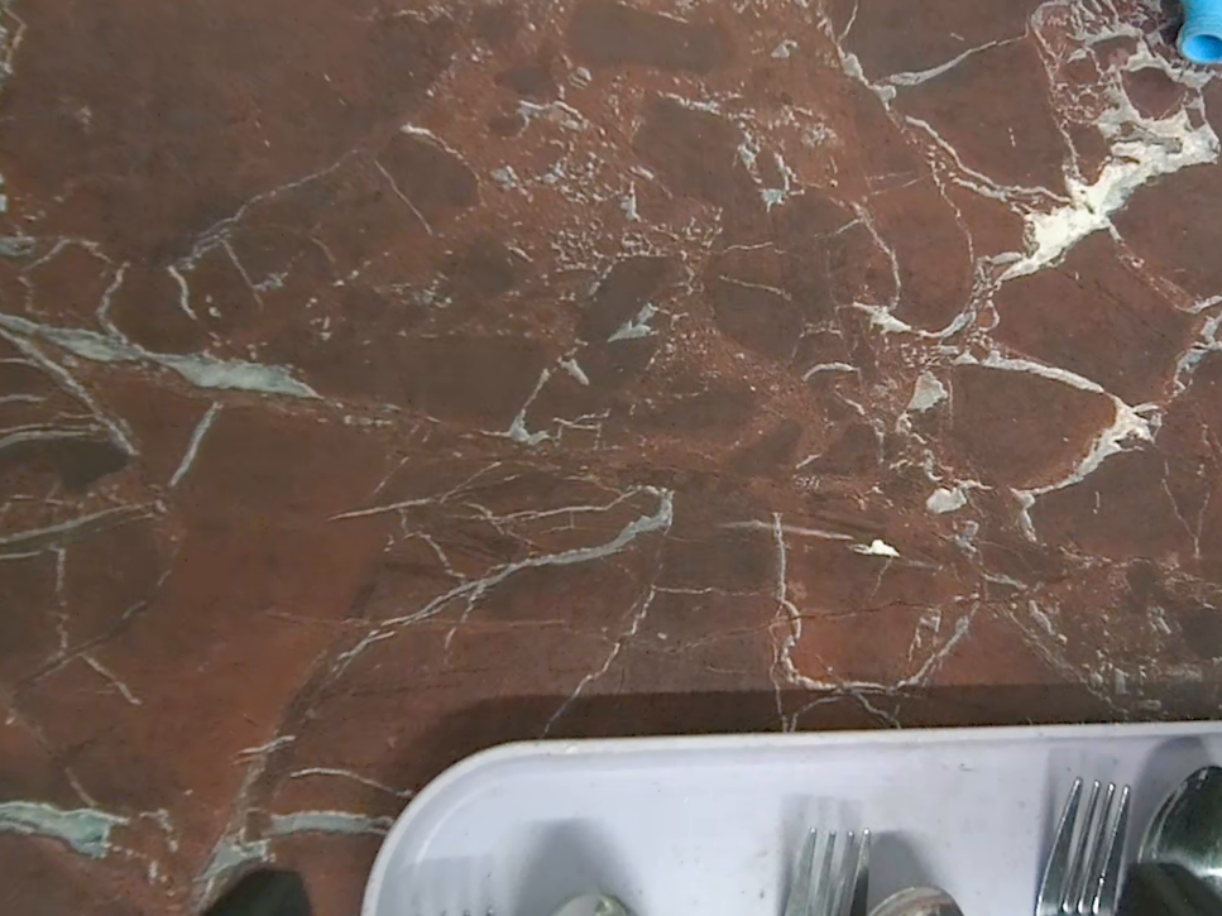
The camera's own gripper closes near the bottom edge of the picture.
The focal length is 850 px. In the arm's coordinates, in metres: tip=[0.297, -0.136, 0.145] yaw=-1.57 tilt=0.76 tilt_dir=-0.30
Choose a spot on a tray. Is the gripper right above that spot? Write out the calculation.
Tray: pixel (659, 820)
Where the gripper would land: (579, 767)
Offset right in the picture ≈ 0.022 m
Offset up in the picture ≈ -0.014 m
Picture right, in the arm's axes = (cos(yaw), sin(yaw)) = (cos(-1.57), sin(-1.57)) = (0.001, -1.000)
Picture up, in the arm's axes = (-sin(yaw), cos(yaw)) = (1.000, 0.001)
Move = offset right × picture right + offset up × picture up = 0.022 × (0.001, -1.000) + (-0.014) × (1.000, 0.001) = (-0.014, -0.022) m
Target = tip + move = (0.297, -0.136) + (-0.014, -0.022) = (0.283, -0.158) m
Distance to move = √((-0.014)² + (-0.022)²) = 0.026 m
Lined up (within 0.02 m)? 0.026 ≥ 0.02, so no
